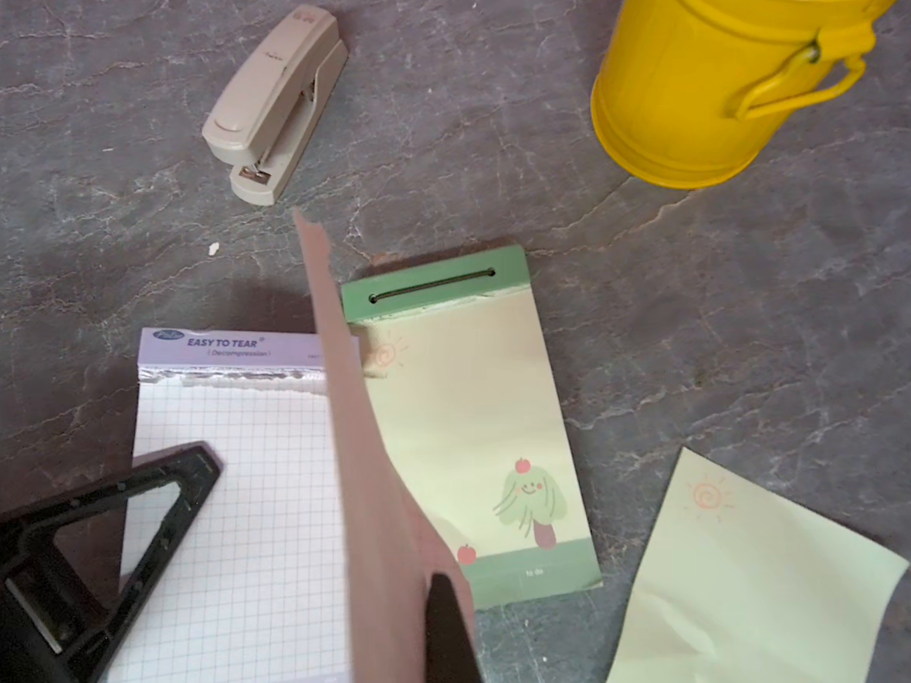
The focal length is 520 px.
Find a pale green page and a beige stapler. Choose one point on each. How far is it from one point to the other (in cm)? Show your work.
Pale green page: at (762, 590), depth ≈ 21.8 cm
Beige stapler: at (263, 120), depth ≈ 25.9 cm
Difference in the image plane ≈ 29.7 cm
Depth difference = 25.9 - 21.8 = 4.1 cm
Distance = √(difference in the image plane² + depth difference²) = √(29.7² + 4.1²) = 30.0 cm
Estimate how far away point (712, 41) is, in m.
0.187
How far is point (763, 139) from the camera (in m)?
0.241
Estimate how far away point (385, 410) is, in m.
0.243
